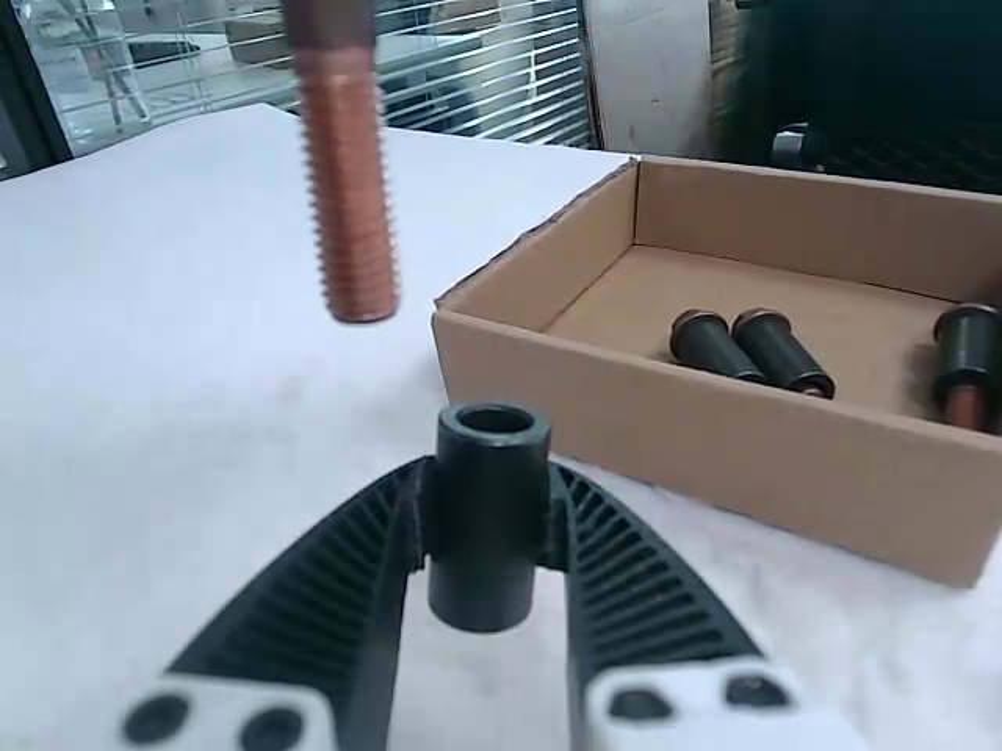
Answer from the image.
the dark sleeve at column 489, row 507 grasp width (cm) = 2.5
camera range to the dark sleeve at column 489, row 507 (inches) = 4.6
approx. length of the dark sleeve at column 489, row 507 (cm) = 4.0
